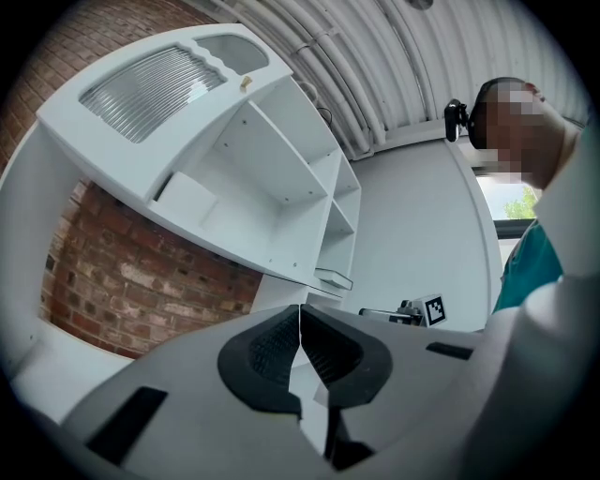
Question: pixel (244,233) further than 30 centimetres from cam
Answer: Yep.

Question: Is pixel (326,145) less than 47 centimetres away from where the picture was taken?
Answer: Nope.

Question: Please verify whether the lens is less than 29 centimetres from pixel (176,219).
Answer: Yep.

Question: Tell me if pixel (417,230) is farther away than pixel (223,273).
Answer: Yep.

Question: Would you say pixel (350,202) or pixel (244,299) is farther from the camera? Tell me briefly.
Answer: Looks like pixel (350,202).

